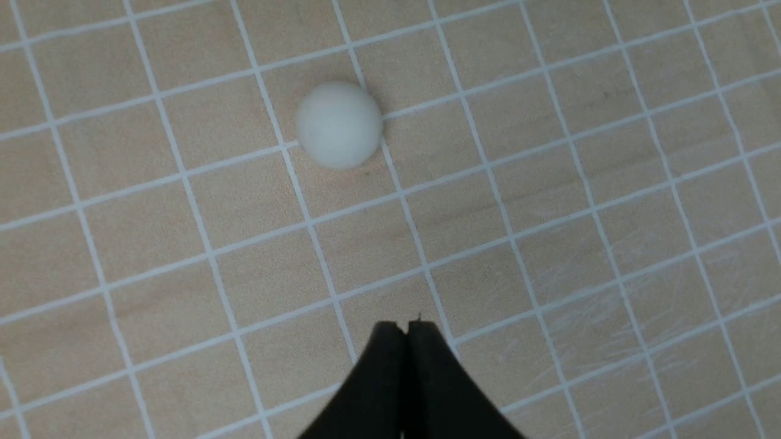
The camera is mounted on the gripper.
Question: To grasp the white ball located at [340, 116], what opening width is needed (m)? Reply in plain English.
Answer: Side to side, the width of the white ball located at [340, 116] is about 0.038 metres.

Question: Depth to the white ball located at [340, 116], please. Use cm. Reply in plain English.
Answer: The white ball located at [340, 116] sits 24.0 centimetres from the camera.

